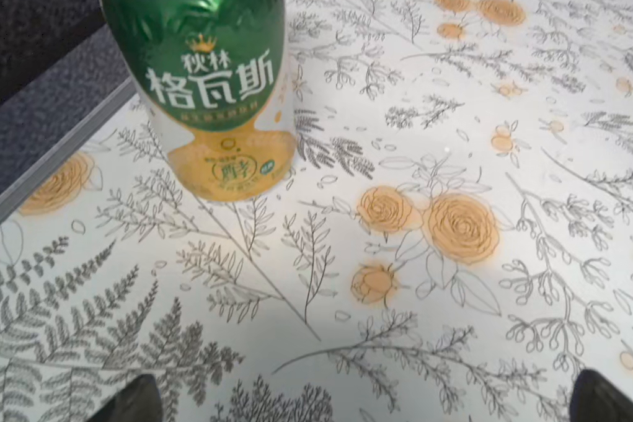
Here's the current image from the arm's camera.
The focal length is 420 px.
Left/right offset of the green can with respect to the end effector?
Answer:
5.2 centimeters to the left
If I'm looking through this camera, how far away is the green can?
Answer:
14.1 centimeters
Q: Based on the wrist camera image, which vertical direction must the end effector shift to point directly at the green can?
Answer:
Up
